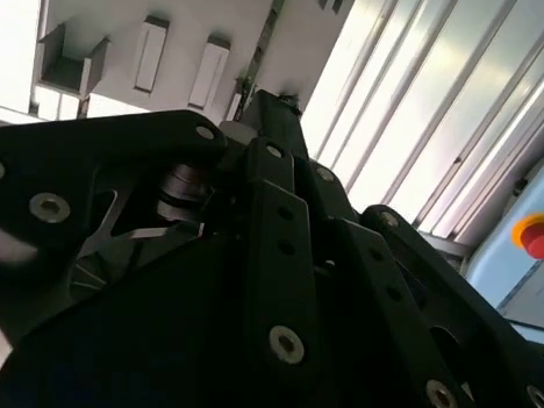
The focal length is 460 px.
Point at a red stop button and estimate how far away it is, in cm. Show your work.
Position in the image: (542, 241)
Endpoints: (542, 223), (542, 258)
Span in the image = 258 - 223 = 35 px
Actual span ~ 2.8 cm
Depth = focal length * actual span / span in the image = 460 * 2.8 / 35 = 36.8 cm
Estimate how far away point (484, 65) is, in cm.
35.1
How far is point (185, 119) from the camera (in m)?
0.115
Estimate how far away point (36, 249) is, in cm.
6.6
